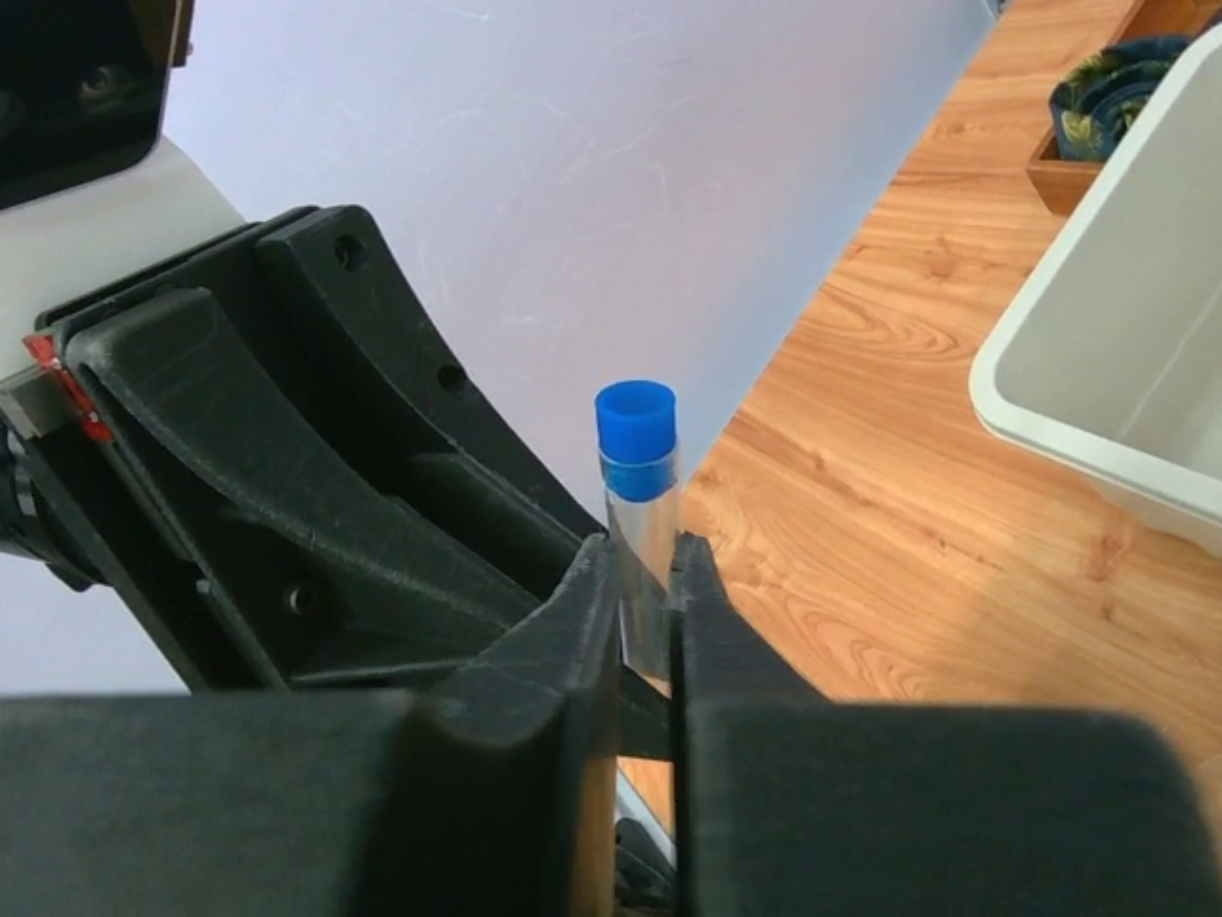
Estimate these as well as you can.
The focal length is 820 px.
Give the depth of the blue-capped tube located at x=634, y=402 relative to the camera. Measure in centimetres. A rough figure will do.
13 centimetres, roughly.
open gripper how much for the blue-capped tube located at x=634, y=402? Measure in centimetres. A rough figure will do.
Approximately 1 centimetre.
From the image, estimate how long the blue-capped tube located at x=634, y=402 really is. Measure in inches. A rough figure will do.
2 inches or so.
